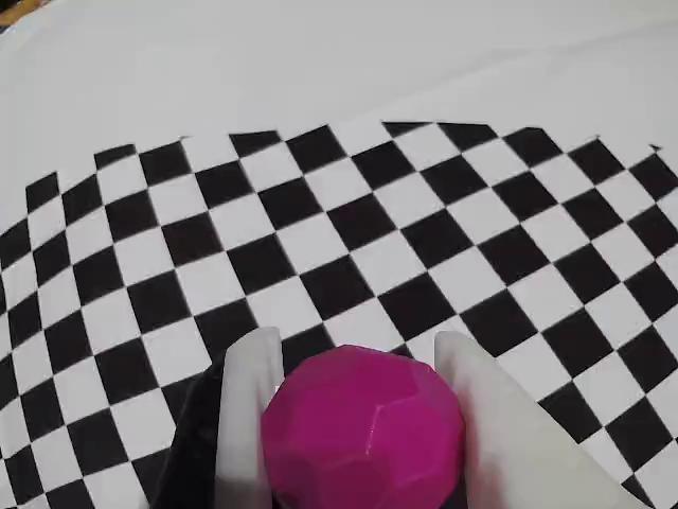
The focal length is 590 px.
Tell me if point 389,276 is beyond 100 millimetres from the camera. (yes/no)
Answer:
Yes.
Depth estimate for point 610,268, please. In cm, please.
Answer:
Maybe 19.8 centimetres.
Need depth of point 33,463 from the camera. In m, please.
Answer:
The depth is 0.155 metres.
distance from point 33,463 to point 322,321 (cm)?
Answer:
approx 12.2 centimetres
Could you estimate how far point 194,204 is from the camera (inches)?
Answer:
Close to 8.4 inches.
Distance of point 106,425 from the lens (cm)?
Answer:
The depth is 16.4 centimetres.
